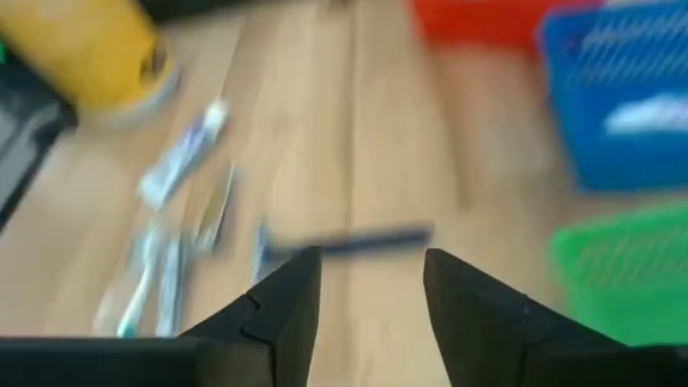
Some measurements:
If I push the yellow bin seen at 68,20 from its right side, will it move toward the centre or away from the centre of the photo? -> away from the centre
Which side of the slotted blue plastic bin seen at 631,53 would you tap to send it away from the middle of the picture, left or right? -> left
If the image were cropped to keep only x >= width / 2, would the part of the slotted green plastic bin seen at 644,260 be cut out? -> no
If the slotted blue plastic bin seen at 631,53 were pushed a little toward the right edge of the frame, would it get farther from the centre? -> yes
